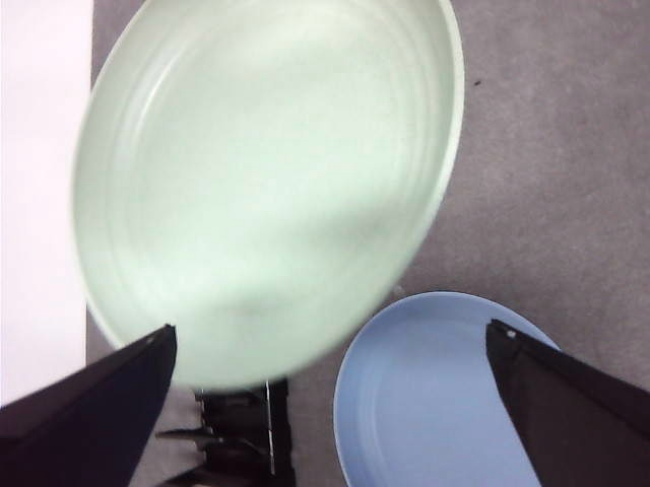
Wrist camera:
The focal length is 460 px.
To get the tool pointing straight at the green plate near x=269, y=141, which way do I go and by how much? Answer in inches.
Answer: left: 1.3 inches, up: 1.5 inches
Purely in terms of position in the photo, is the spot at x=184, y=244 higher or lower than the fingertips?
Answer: higher
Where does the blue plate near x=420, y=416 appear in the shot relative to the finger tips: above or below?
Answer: below
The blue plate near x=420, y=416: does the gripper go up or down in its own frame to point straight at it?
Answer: down
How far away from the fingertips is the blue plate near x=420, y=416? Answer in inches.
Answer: about 10.4 inches
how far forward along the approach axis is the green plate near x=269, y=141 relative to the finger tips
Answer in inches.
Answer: about 5.1 inches
